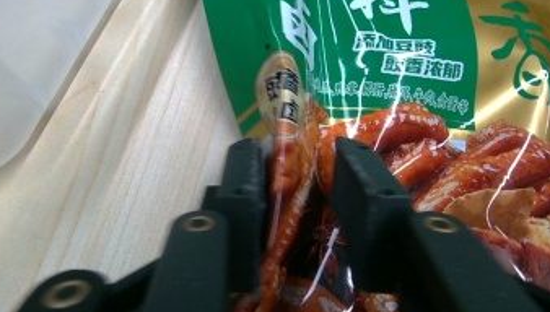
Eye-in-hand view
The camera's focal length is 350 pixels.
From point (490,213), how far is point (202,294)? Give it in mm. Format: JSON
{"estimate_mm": 75}
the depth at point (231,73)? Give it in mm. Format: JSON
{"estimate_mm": 110}
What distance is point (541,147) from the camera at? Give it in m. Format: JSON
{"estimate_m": 0.096}
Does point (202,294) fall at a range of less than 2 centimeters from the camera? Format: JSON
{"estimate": false}
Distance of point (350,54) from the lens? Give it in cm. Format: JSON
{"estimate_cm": 10.9}
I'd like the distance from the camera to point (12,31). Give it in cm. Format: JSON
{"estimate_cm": 9.0}
